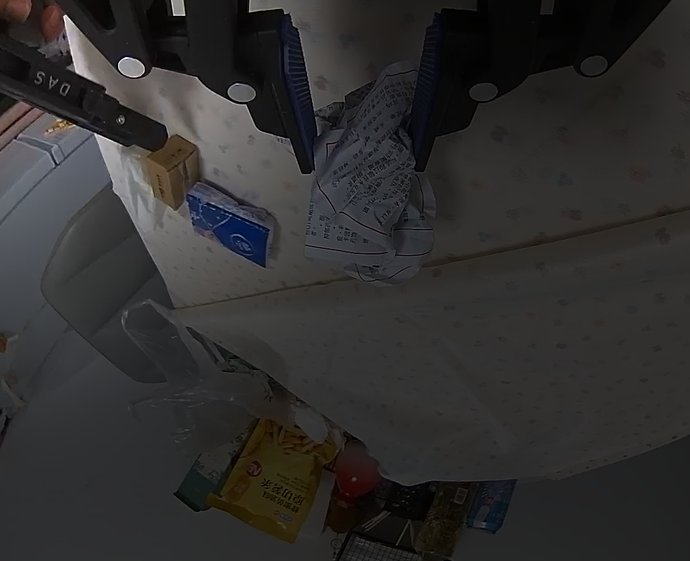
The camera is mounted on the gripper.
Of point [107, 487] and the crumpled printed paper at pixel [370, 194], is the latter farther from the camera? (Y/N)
N
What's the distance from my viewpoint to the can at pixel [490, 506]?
49.8 cm
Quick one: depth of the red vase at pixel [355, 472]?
66.2 cm
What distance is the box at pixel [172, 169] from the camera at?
22.7 cm
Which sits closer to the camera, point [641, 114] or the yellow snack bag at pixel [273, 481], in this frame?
Point [641, 114]
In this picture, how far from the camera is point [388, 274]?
14.4 cm
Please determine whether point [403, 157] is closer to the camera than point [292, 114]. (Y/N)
N
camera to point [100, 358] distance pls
103.6 cm
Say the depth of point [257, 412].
47.1 cm
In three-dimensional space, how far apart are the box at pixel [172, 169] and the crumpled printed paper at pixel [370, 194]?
17.4 cm
